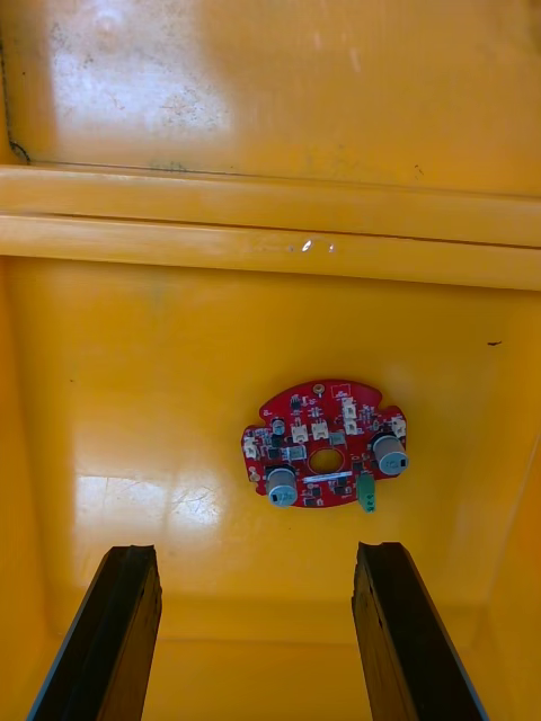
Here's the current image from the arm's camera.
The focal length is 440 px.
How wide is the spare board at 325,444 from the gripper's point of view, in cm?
Somewhere near 8.8 cm.
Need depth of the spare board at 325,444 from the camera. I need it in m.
It's roughly 0.249 m from the lens.
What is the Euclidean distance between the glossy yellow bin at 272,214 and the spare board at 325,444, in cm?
I get 14.1 cm.
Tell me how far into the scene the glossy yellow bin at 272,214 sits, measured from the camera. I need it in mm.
Somewhere near 157 mm.
